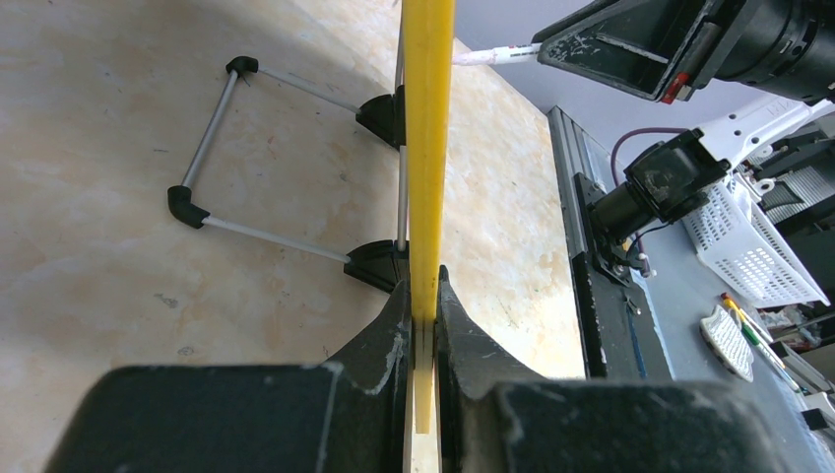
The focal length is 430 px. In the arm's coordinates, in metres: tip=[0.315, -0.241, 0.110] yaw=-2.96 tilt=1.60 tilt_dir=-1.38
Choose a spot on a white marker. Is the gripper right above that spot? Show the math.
White marker: pixel (508, 54)
Going straight down, the gripper lands at: (314, 390)
Gap right in the picture: about 0.042 m
Gap up in the picture: about 0.175 m
Picture right, in the arm's axes = (cos(yaw), sin(yaw)) = (cos(-2.96), sin(-2.96)) = (-0.984, -0.181)
Picture up, in the arm's axes = (-sin(yaw), cos(yaw)) = (0.181, -0.984)
Move = gap right * picture right + gap up * picture up = 0.042 * (-0.984, -0.181) + 0.175 * (0.181, -0.984) = (-0.010, -0.180) m
New position = tip + move = (0.315, -0.241) + (-0.010, -0.180) = (0.305, -0.421) m
Distance to move = sqrt((-0.010)^2 + (-0.180)^2) = 0.180 m
Lined up (within 0.02 m)? 0.180 >= 0.02, so no
